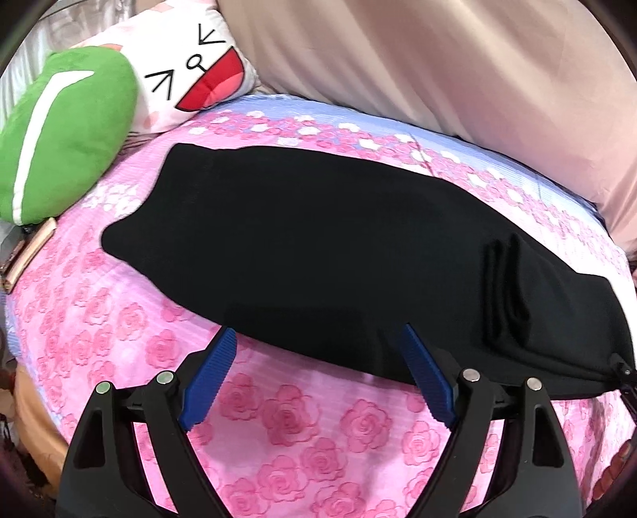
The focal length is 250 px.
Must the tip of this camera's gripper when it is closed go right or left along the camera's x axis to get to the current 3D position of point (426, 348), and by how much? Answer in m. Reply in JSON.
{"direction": "right", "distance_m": 0.044}

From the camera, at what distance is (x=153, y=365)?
139mm

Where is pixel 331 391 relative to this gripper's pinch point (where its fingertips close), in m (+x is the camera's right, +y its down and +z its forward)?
(0.009, 0.051, 0.013)

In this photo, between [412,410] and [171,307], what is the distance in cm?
19.6

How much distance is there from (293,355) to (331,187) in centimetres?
16.1

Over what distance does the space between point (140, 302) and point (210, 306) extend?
0.073 m

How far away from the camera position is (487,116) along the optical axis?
1.031 feet

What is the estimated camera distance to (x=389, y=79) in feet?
1.185

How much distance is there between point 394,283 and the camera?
0.590 ft

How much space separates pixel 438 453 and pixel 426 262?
0.152m

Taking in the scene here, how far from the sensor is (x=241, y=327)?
0.522ft

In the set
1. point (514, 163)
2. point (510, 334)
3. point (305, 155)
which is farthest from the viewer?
point (514, 163)

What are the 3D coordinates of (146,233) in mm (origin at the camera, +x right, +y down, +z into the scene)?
(-166, -26, 197)

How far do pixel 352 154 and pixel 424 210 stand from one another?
16.4 cm

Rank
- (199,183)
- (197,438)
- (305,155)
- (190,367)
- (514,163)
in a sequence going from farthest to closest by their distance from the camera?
(514,163) > (305,155) > (199,183) > (197,438) > (190,367)

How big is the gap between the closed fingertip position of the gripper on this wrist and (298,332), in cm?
3.4

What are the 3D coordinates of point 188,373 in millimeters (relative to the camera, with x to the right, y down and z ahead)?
(-46, 41, 73)

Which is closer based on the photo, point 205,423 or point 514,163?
point 205,423

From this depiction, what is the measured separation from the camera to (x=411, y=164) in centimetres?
33.3

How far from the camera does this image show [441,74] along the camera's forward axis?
0.292 m

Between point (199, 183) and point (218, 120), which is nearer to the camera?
point (199, 183)

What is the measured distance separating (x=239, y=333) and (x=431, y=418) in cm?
15.0

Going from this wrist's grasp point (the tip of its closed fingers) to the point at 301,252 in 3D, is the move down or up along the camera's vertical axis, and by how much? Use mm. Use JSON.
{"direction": "up", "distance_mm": 41}

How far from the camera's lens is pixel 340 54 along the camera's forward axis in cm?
34.4

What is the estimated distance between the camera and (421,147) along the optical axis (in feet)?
1.232

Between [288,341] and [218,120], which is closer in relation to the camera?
[288,341]

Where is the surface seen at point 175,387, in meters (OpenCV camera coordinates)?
(-0.048, 0.043, 0.064)
